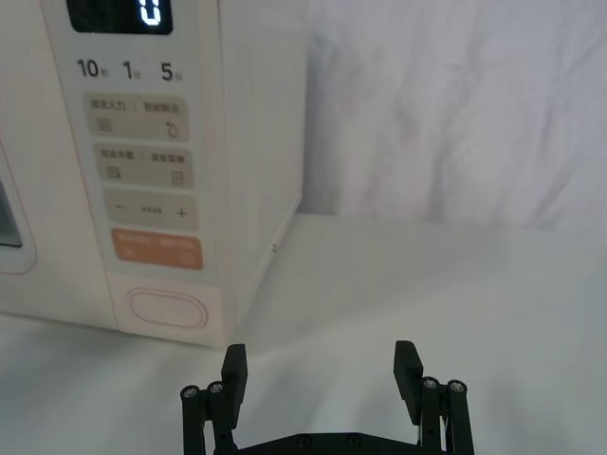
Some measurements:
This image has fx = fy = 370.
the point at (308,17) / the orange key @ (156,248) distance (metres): 0.33
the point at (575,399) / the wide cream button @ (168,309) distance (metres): 0.28
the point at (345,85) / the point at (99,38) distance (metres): 0.37
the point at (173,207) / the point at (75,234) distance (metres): 0.08
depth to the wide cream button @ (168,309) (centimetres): 25
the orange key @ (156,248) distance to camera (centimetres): 23
